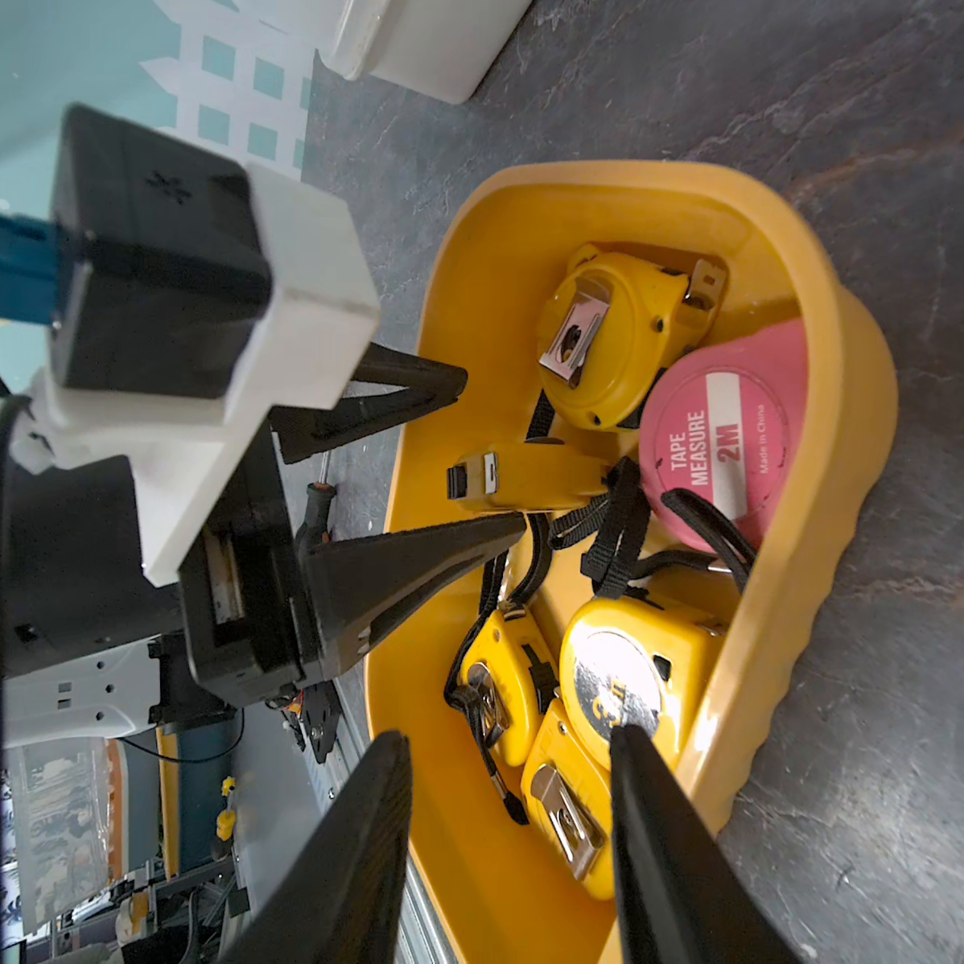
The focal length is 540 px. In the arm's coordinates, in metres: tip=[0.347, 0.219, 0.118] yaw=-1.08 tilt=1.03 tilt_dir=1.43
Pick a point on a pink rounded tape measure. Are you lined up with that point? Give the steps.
Pink rounded tape measure: at (723, 418)
Going straight down, the gripper lands at: (794, 670)
Gap right in the picture ≈ -0.009 m
Gap up in the picture ≈ 0.067 m
Picture right, in the arm's axes = (cos(yaw), sin(yaw)) = (cos(-1.08), sin(-1.08)) = (0.471, -0.882)
Picture up, in the arm's axes = (-sin(yaw), cos(yaw)) = (0.882, 0.471)
Move = gap right * picture right + gap up * picture up = -0.009 * (0.471, -0.882) + 0.067 * (0.882, 0.471) = (0.055, 0.039) m
Target = tip + move = (0.347, 0.219) + (0.055, 0.039) = (0.402, 0.258) m
Length of the move = sqrt(0.055^2 + 0.039^2) = 0.067 m
Lined up (within 0.02 m)? 0.067 >= 0.02, so no
